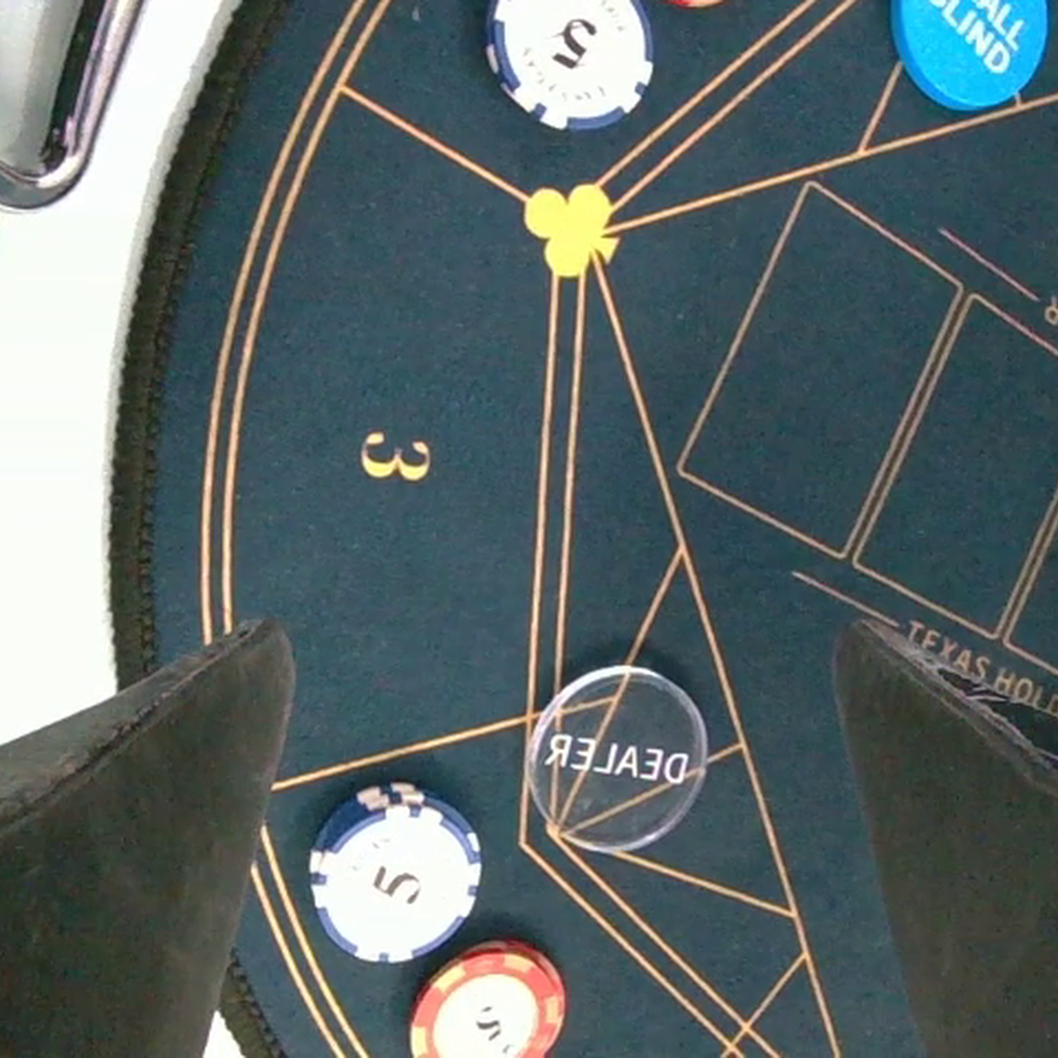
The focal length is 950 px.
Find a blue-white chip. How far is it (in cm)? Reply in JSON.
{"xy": [395, 871], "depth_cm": 23.3}
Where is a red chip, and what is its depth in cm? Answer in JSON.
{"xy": [488, 1003], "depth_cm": 24.8}
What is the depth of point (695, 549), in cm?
26.0
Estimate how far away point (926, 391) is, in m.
0.279
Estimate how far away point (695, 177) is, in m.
0.249
